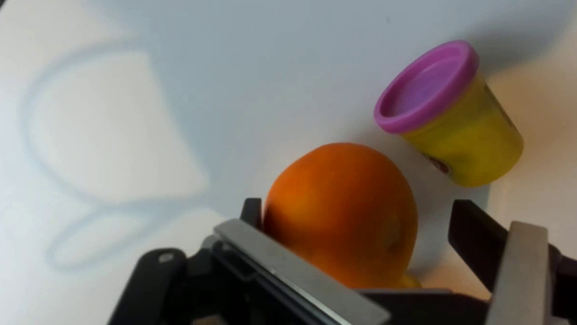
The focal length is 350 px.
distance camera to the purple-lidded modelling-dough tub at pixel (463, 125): 14.7 centimetres
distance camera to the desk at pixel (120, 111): 20.6 centimetres
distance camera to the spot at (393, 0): 17.6 centimetres
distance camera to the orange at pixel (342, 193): 14.6 centimetres
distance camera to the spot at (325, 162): 15.7 centimetres
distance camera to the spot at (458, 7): 17.5 centimetres
